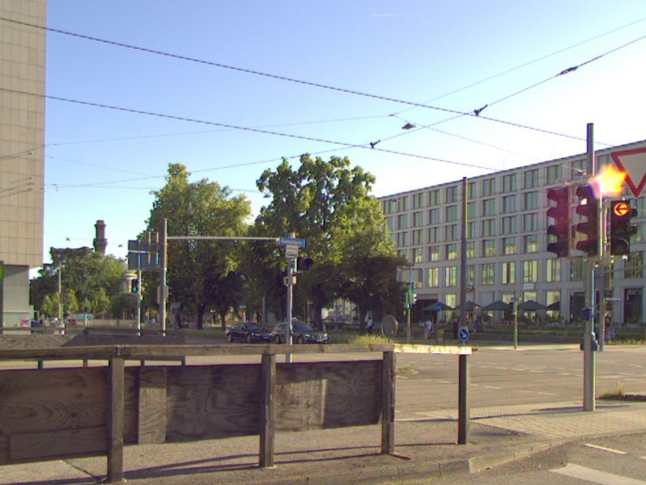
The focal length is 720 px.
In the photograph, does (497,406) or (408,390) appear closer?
(497,406)

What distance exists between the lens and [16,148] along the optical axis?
37836mm

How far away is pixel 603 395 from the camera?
13.4m

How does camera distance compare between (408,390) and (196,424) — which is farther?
(408,390)

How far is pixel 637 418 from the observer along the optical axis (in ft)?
33.8

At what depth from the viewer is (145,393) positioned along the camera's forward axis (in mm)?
5708

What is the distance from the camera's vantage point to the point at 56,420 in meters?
5.32

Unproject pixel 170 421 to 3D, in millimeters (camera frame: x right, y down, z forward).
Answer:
(-1295, 1453, 5901)

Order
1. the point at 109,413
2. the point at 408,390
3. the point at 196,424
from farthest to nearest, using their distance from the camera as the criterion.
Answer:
the point at 408,390 → the point at 196,424 → the point at 109,413

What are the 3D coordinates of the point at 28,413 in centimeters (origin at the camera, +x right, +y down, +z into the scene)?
(-223, 123, 518)

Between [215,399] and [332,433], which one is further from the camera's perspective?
[332,433]

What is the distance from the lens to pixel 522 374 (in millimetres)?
18472

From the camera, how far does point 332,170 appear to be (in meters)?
68.3

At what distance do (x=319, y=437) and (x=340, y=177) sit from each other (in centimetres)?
6060

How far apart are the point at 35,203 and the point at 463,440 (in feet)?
115

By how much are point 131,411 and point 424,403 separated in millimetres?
7400

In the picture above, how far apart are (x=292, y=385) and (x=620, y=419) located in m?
5.87

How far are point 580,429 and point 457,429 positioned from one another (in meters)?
2.16

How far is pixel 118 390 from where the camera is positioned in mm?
5598

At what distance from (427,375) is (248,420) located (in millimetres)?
11876

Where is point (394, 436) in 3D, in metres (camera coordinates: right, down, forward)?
(0.79, 2.08, 7.96)

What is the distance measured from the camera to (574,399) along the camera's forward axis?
12445mm

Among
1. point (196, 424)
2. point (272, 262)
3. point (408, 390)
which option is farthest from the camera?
point (272, 262)
